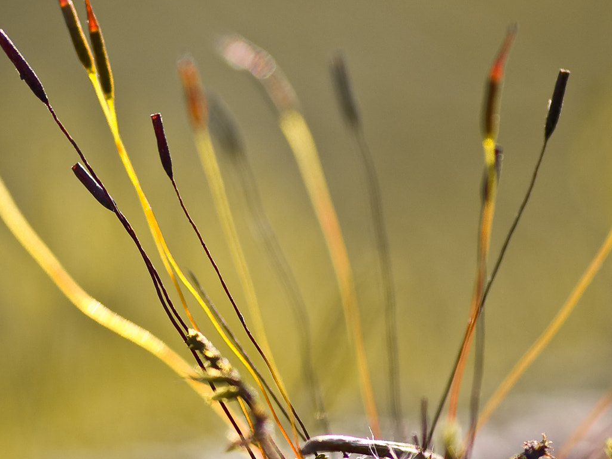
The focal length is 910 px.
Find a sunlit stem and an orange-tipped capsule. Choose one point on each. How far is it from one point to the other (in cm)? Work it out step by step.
Sunlit stem: at (168, 254), depth ~ 2.6 cm
Orange-tipped capsule: at (98, 45), depth ~ 2.6 cm
Gap across the image ~ 0.6 cm
Depth gap = 2.6 - 2.6 = 0.0 cm
Distance = sqrt(gap across the image**2 + depth gap**2) = sqrt(0.6**2 + 0.0**2) = 0.6 cm
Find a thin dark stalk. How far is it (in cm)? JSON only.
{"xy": [380, 241], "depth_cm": 3.0}
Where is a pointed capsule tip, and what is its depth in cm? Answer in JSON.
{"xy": [496, 85], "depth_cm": 2.5}
